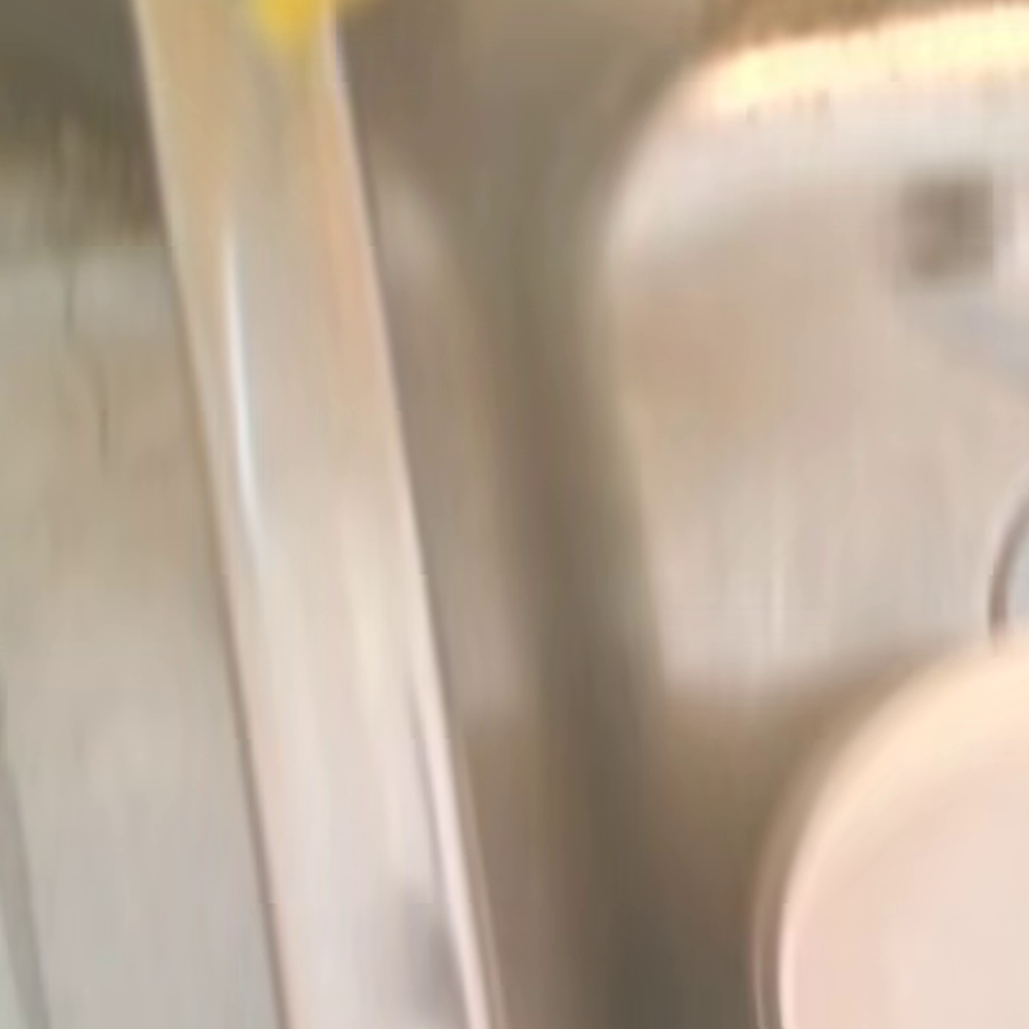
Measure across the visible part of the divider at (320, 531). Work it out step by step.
Actual size ≈ 2.8 cm
Opposite edges: (218, 547), (411, 517)
Size in the image = √((411 − 218)² + (547 − 517)²) = 195 px
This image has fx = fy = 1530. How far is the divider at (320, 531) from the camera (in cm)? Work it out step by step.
Distance = focal length × actual size ÷ size in the image = 1530 × 2.8 ÷ 195 = 22.0 cm
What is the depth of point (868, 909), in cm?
33.0
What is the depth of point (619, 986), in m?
0.397
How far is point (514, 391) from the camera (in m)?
0.402
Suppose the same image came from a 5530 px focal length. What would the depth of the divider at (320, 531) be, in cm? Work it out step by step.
Distance = focal length × actual size ÷ size in the image = 5530 × 2.8 ÷ 195 = 79.4 cm
